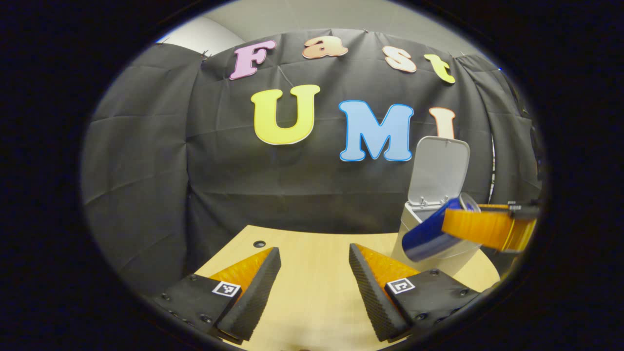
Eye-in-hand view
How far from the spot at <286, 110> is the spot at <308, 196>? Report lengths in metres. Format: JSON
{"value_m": 0.527}
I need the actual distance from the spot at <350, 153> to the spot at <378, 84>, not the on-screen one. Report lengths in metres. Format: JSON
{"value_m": 0.511}
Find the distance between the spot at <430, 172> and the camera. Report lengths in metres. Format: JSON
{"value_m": 0.352}
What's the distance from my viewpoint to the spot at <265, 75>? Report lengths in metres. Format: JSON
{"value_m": 0.708}
